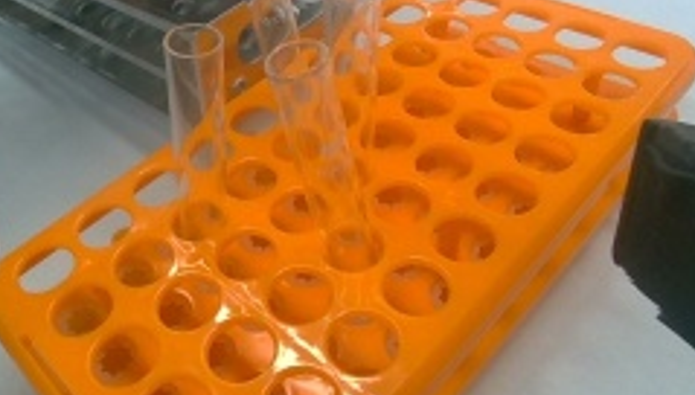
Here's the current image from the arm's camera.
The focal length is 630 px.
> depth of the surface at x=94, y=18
11.4 inches
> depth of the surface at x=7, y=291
7.1 inches
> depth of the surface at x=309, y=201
7.4 inches
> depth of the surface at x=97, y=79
13.4 inches
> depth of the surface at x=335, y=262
7.5 inches
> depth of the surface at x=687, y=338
3.3 inches
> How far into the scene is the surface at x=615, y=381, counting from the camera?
8.3 inches
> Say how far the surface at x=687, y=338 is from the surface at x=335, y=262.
4.6 inches
